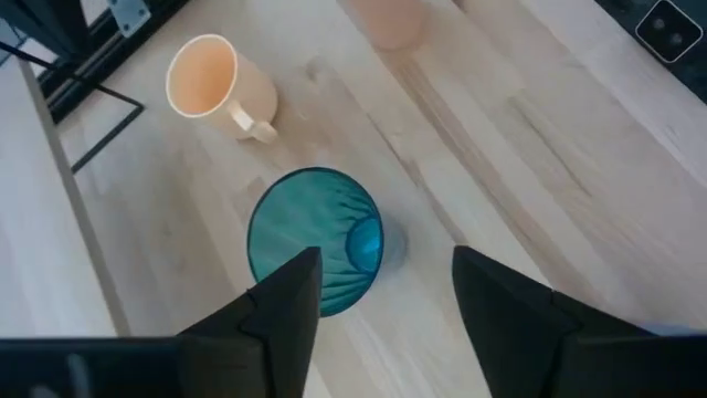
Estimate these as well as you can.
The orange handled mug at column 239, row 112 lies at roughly 34.3 centimeters from the camera.
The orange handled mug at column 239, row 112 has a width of 7.3 centimeters.
